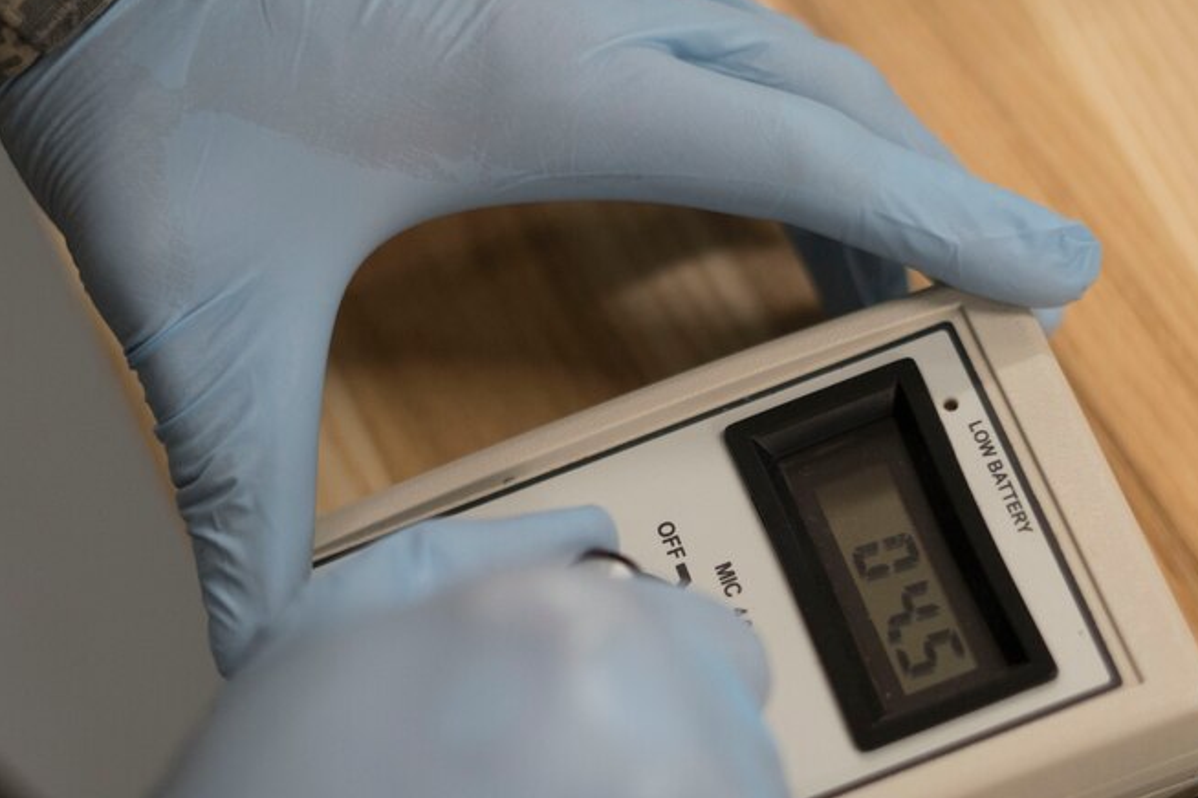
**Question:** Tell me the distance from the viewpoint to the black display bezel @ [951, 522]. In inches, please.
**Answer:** 14.1

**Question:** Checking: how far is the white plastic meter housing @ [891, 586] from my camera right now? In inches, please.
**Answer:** 14.0

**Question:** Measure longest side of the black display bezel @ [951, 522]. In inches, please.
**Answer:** 2.4

